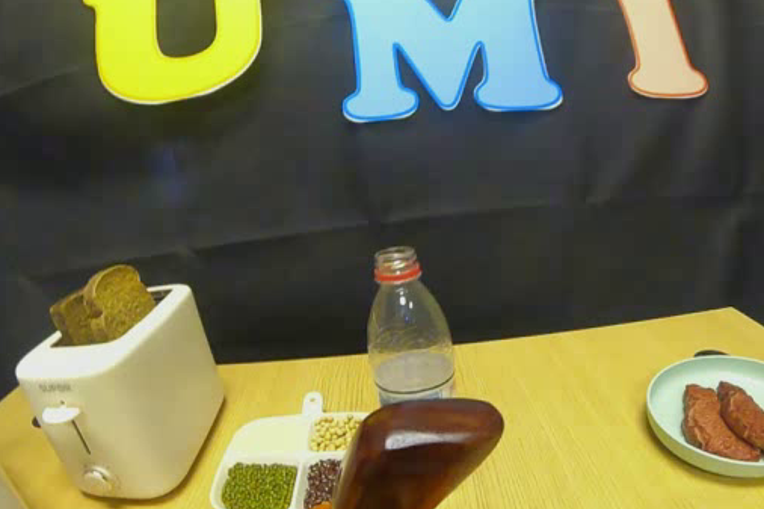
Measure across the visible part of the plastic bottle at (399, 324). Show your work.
True size ≈ 5.6 cm
Endpoints: (368, 328), (445, 319)
Size in pixels = sqrt((445 - 368)^2 + (328 - 319)^2) = 78 px
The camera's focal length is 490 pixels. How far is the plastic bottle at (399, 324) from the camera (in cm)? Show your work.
Depth = focal length * true size / size in pixels = 490 * 5.6 / 78 = 35.2 cm
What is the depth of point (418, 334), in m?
0.342
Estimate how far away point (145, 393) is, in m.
0.389
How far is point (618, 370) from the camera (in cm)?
53.8
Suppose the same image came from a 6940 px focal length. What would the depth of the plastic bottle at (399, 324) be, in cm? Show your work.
Depth = focal length * true size / size in pixels = 6940 * 5.6 / 78 = 498.3 cm
